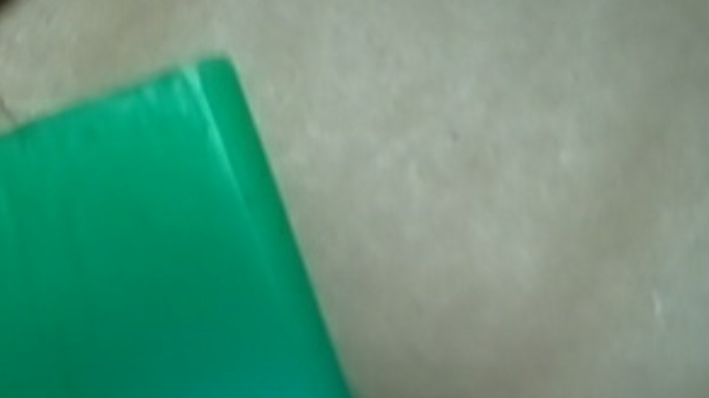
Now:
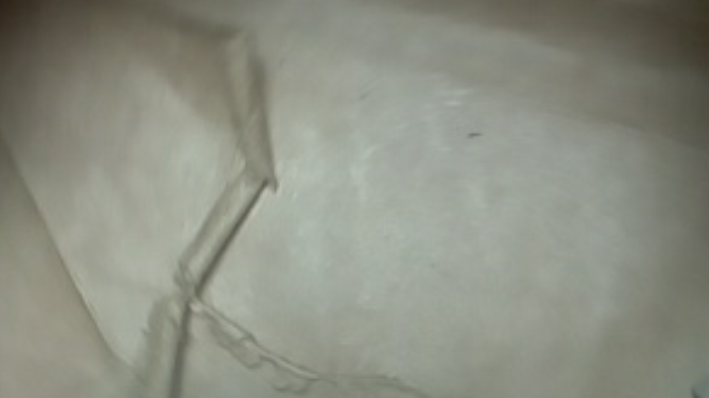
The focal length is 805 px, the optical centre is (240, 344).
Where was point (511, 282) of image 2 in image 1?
[590, 224]
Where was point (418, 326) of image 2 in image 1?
[382, 252]
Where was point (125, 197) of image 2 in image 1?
out of view
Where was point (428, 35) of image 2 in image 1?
out of view
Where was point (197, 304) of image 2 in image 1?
out of view
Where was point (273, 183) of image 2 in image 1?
out of view
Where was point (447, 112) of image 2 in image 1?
out of view
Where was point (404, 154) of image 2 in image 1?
out of view
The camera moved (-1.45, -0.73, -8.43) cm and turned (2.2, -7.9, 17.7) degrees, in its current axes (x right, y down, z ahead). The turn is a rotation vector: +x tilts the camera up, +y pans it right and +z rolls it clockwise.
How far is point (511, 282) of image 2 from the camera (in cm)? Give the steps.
Same point in image 1: (590, 224)
Lens distortion: small
Without the rotation = (590, 224) rotated by (-2.2, 7.9, -17.7) degrees = (673, 123)
Disparity in x = 673 - 511 = 162 px
Pixels from centre = 673 - 240 = 433 px
Depth = (focal length · move right - pixels from centre · move ahead) / disparity = (805 · (-1.45) - 433 · (-8.43)) / 162 = (-1167.25 - (-3650.19)) / 162 = 2482.94 / 162 = 15.3 cm
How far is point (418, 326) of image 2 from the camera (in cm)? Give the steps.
Same point in image 1: (382, 252)
Lens distortion: small
Without the rotation = (382, 252) rotated by (-2.2, 7.9, -17.7) degrees = (466, 223)
Disparity in y = 223 - 326 = -103 px
Pixels from centre = 223 - 344 = -121 px
Depth = (focal length · move down - pixels from centre · move ahead) / disparity = (805 · (-0.73) - (-121) · (-8.43)) / (-103) = (-587.65 - 1020.03) / (-103) = -1607.68 / (-103) = 15.6 cm
